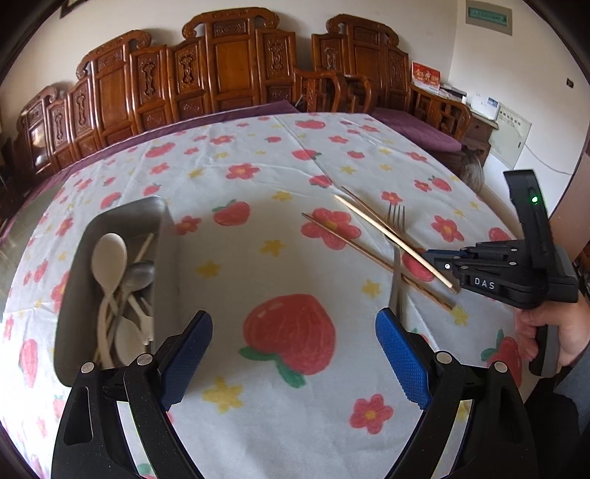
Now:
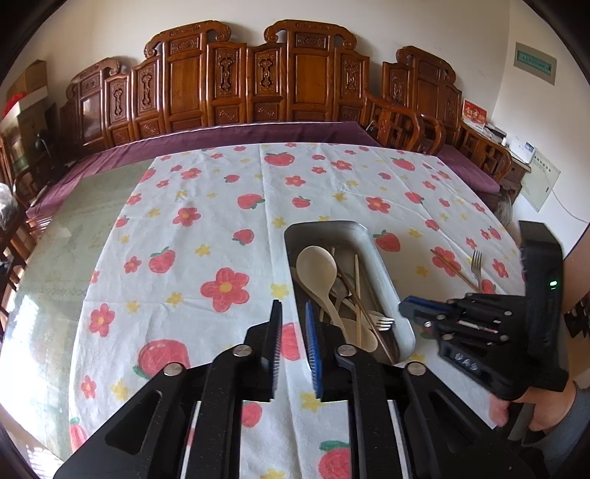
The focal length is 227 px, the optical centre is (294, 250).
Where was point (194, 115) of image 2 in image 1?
[125, 126]
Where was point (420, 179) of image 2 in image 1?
[327, 135]
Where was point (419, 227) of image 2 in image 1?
[294, 187]
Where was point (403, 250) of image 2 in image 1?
[251, 220]
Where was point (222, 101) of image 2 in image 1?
[148, 107]
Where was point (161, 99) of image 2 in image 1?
[94, 116]
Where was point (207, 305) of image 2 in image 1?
[51, 307]
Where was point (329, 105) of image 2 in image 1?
[255, 88]
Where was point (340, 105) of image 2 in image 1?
[268, 86]
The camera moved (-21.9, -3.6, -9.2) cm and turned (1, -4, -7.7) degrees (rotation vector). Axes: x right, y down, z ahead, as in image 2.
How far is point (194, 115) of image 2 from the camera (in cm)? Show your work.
In image 1: (125, 126)
Lens distortion: too large to triangulate
Estimated depth ≈ 101.2 cm
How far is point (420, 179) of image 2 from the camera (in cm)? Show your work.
In image 1: (327, 135)
Lens distortion: too large to triangulate
Estimated depth ≈ 55.3 cm
